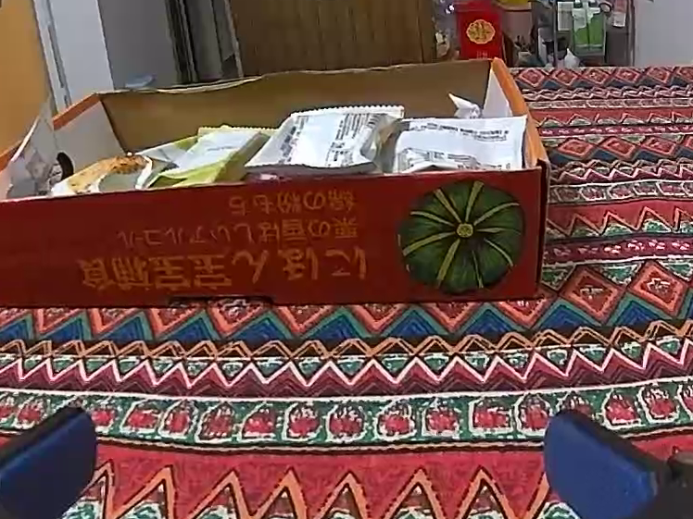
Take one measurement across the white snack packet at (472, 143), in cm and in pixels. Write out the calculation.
True size ~ 6.7 cm
Edge pixels: (392, 147), (523, 142)
Size in the image = sqrt((523 - 392)**2 + (147 - 142)**2) = 131 px
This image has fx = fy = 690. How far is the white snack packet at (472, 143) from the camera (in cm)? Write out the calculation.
Distance = focal length * true size / size in the image = 690 * 6.7 / 131 = 35.3 cm
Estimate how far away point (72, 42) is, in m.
2.77
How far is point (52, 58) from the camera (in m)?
2.81
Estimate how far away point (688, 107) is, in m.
0.57
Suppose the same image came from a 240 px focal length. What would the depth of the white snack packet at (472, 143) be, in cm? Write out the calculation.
Distance = focal length * true size / size in the image = 240 * 6.7 / 131 = 12.3 cm
